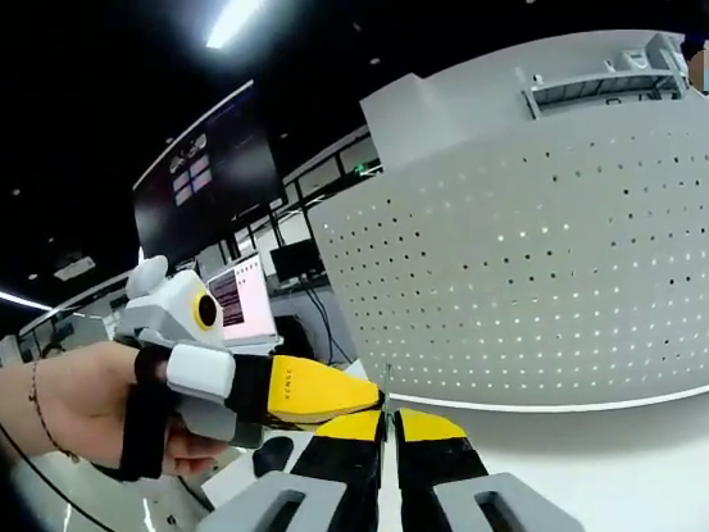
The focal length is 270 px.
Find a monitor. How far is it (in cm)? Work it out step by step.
Pixel: (296, 259)
Edge pixels: (292, 244), (301, 275)
Size in pixels = √((301 - 292)² + (275 - 244)²) = 32 px
Real size ≈ 34.9 cm
Depth = focal length × real size / size in pixels = 270 × 34.9 / 32 = 294.5 cm
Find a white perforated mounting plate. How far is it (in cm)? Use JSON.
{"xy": [572, 262], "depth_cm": 24.0}
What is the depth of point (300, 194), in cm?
446.3
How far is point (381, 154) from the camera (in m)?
2.85
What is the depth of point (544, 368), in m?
0.30
